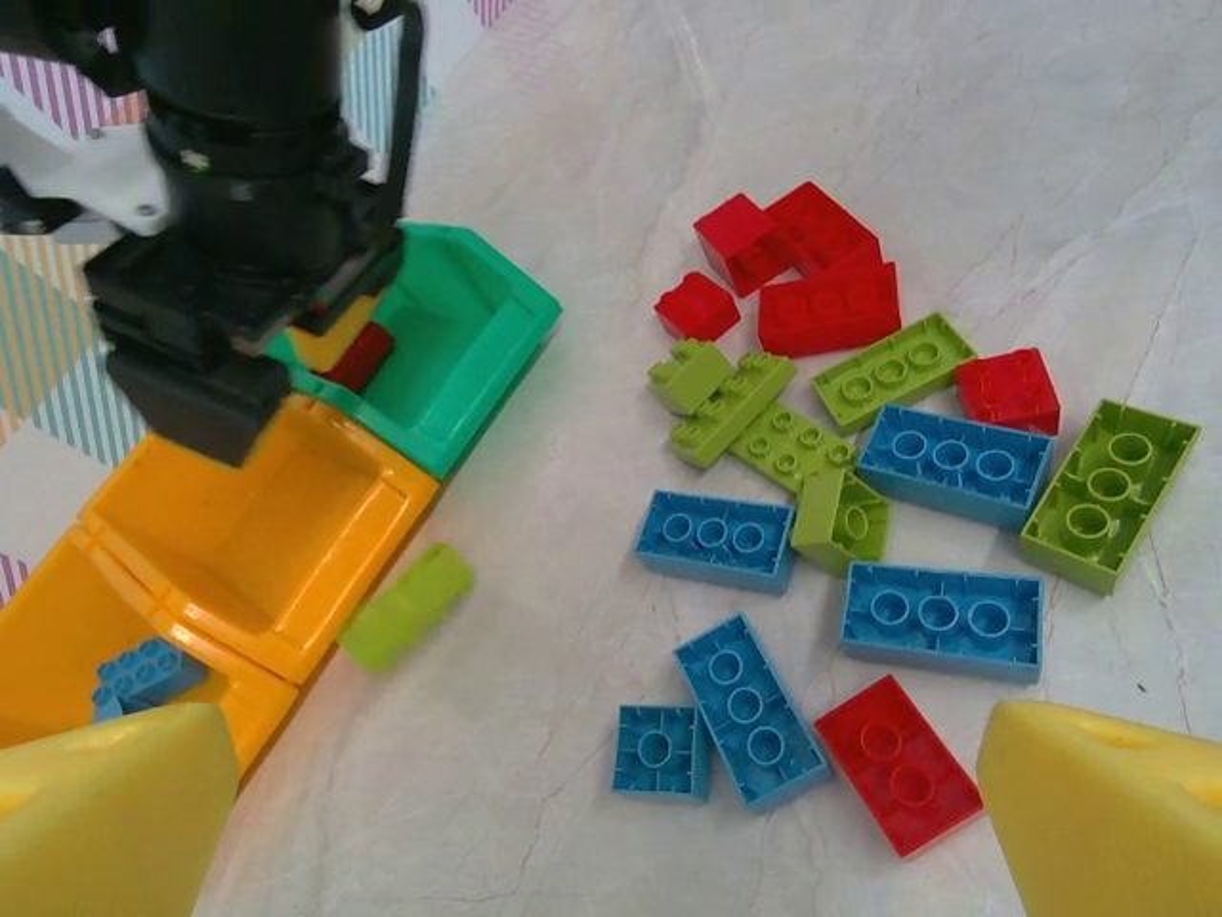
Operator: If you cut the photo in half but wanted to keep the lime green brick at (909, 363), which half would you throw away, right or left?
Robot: Left.
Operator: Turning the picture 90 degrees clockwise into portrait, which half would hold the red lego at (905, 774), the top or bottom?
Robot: Bottom.
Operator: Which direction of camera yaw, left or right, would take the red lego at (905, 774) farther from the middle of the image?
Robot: Left.
